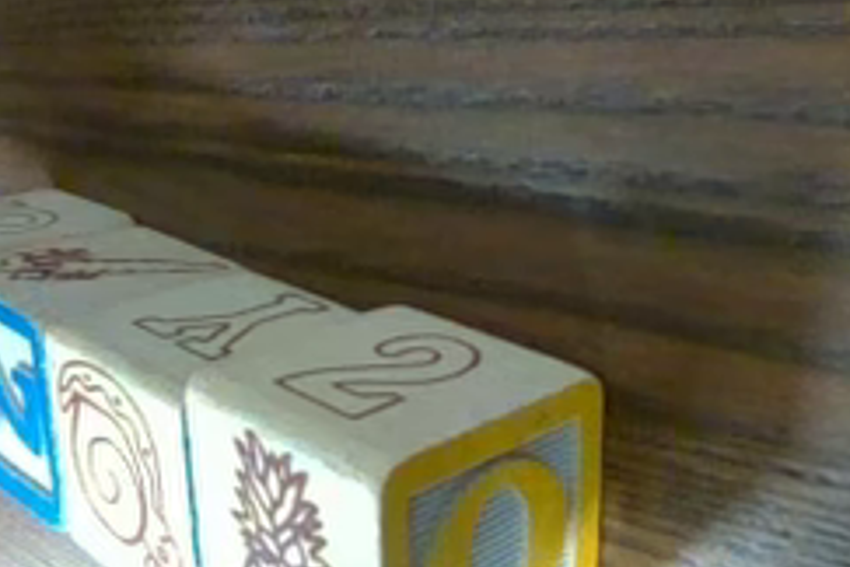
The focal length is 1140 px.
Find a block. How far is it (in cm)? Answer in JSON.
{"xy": [397, 439], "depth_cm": 9.9}
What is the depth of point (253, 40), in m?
0.14
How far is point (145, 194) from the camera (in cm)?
17.0
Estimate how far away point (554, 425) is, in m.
0.11
